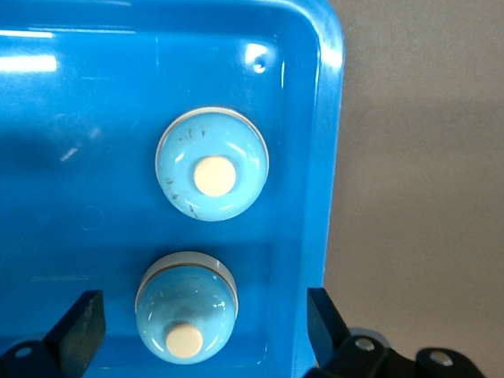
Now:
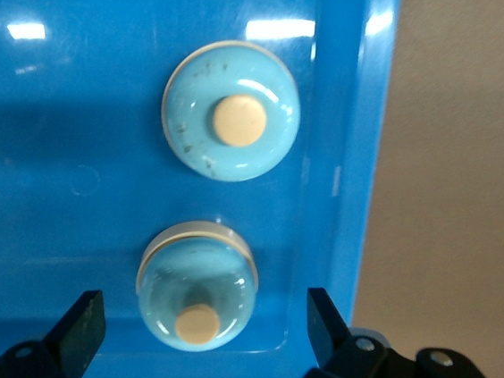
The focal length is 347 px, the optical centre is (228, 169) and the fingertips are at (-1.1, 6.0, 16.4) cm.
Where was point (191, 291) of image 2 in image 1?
[180, 312]
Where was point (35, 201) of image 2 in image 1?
[50, 235]
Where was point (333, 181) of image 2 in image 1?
[298, 215]
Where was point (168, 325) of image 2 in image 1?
[160, 341]
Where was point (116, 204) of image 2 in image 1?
[119, 237]
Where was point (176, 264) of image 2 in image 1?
[168, 289]
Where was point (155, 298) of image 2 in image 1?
[150, 317]
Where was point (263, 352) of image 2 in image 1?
[246, 366]
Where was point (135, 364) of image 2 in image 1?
[133, 376]
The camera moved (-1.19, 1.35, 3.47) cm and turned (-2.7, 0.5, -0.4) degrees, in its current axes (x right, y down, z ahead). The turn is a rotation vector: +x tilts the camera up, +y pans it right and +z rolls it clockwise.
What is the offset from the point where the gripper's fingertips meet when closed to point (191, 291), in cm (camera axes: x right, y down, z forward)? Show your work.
Match in image 1: (180, 312)
Lens distortion: small, but there's too little parallax to triangulate reliably
Depth: about 15.5 cm
Right of the camera = (x - centre x) * depth / focal length = (191 - 228) * 15.5 / 347 = -1.7 cm
Down from the camera = (y - centre y) * depth / focal length = (291 - 169) * 15.5 / 347 = 5.4 cm
From the fingertips = (right, down, depth) - fingertips = (-1.7, 5.4, 15.5) - (-1.1, 6.0, 16.4) = (-0.6, -0.6, -0.9) cm
Is that point where the fingertips would close? yes
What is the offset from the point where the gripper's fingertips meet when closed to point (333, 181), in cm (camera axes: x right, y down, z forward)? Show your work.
Match in image 1: (298, 215)
Lens distortion: small
Without the rotation = (298, 215) rotated by (2.7, -0.5, 0.4) degrees = (294, 199)
Shift in x = 294 - 333 = -39 px
Pixels from centre = 294 - 228 = 66 px
Depth = (focal length * move right - pixels from centre * move ahead) / shift = (347 * (-1.19) - 66 * 3.47) / (-39) = (-412.93 - 229.02) / (-39) = -641.95 / (-39) = 16.5 cm
Right of the camera = (x - centre x) * depth / focal length = (333 - 228) * 16.5 / 347 = 5.0 cm
Down from the camera = (y - centre y) * depth / focal length = (181 - 169) * 16.5 / 347 = 0.6 cm
From the fingertips = (right, down, depth) - fingertips = (5.0, 0.6, 16.5) - (-1.1, 6.0, 16.4) = (6.1, -5.4, 0.1) cm
Is that point where the fingertips would close? no
